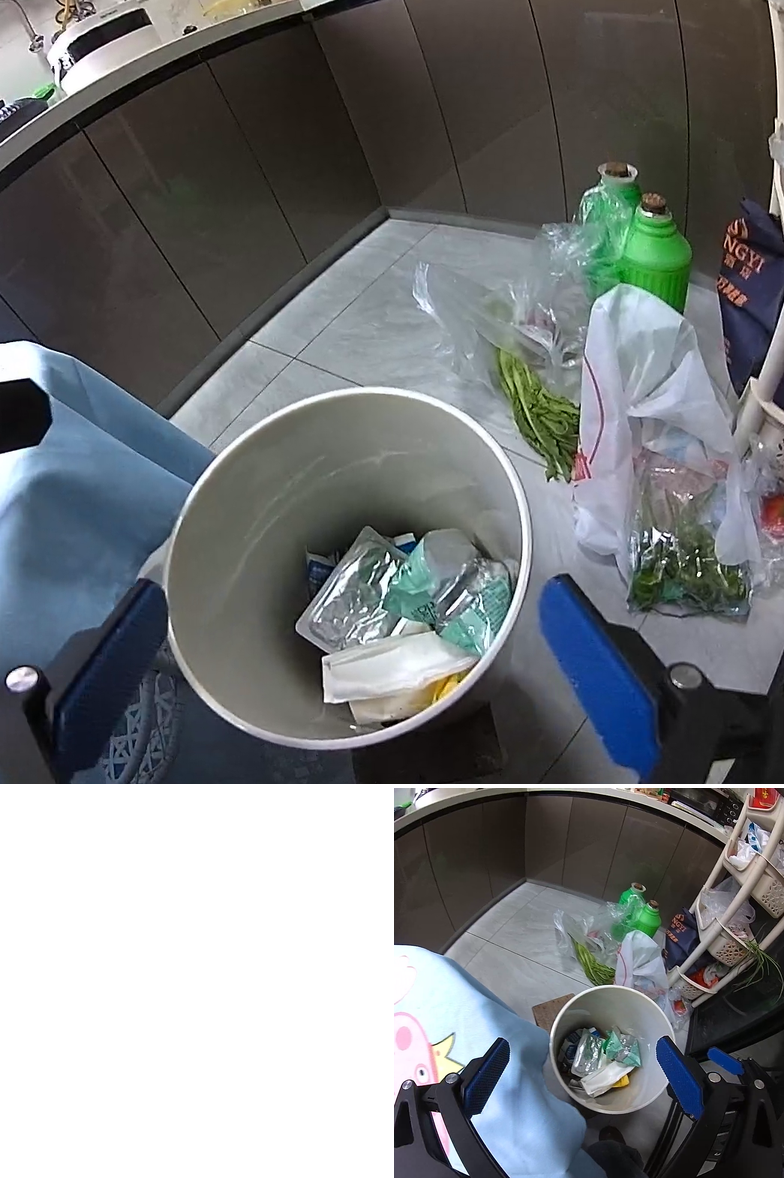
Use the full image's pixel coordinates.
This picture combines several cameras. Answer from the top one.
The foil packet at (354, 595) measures 6 centimetres across.
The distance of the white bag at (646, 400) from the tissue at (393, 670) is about 53 centimetres.
